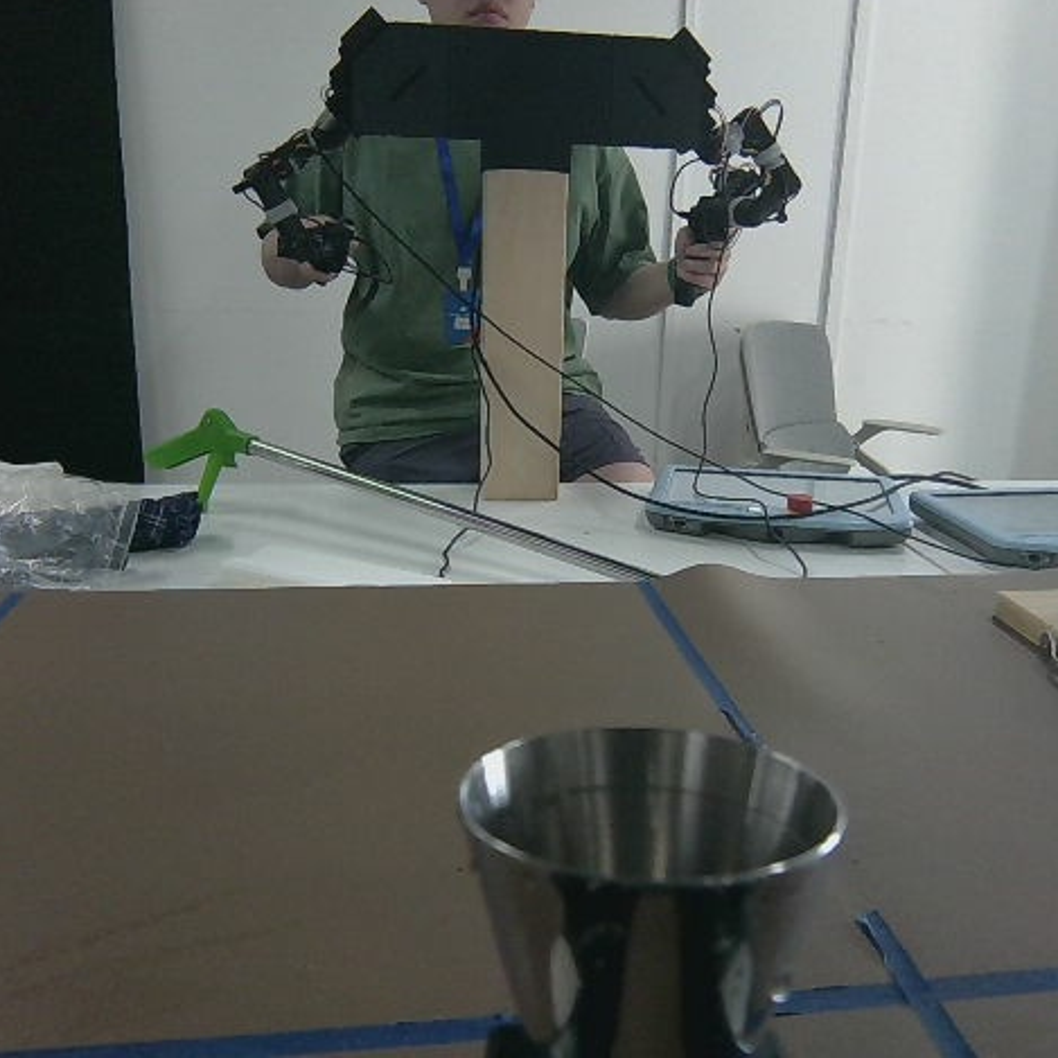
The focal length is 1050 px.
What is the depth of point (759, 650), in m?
0.607
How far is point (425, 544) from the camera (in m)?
1.122
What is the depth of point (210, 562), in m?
1.039
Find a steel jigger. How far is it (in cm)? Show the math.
Location: (612, 894)
Edges: (483, 893), (813, 893)
Size in pixels = 813 − 483 = 330 px
Actual size ≈ 6.7 cm
Depth = focal length × actual size / size in pixels = 1050 × 6.7 / 330 = 21.3 cm
